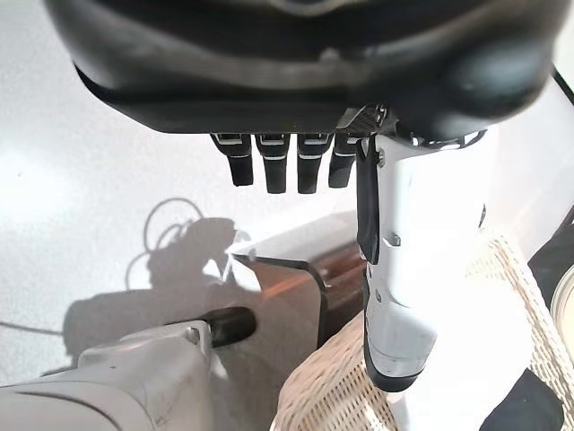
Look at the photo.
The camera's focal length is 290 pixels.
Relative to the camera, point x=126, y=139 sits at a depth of 0.621 m.
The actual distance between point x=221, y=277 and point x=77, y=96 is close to 0.487 m.
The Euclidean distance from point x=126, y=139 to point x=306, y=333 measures 0.577 m.
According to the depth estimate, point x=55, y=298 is 0.516 m from the camera.
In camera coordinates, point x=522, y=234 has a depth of 1.084 m.
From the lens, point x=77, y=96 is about 0.609 m away.
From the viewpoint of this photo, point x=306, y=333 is 0.650 m away.
